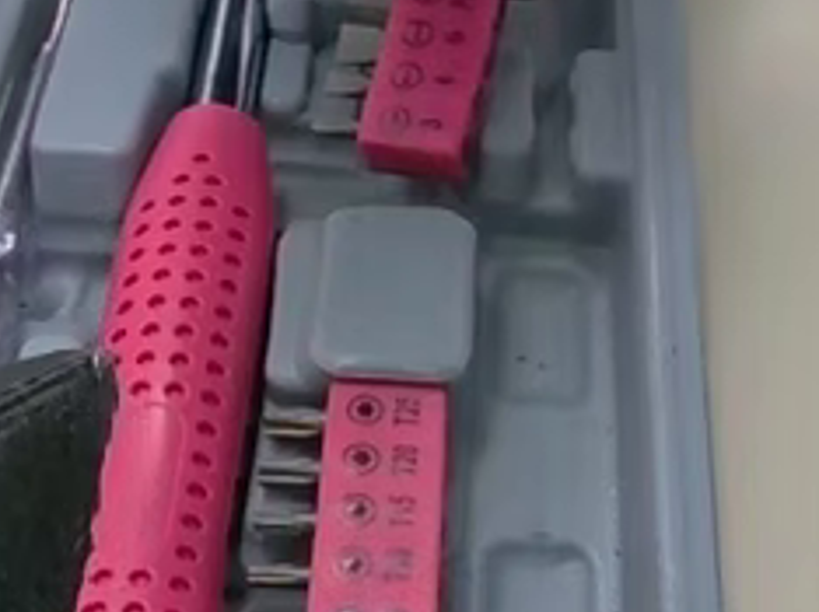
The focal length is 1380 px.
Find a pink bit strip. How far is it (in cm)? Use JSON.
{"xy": [376, 543], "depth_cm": 17.7}
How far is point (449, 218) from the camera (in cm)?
20.7
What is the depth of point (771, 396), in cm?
23.1
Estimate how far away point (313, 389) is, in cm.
19.0
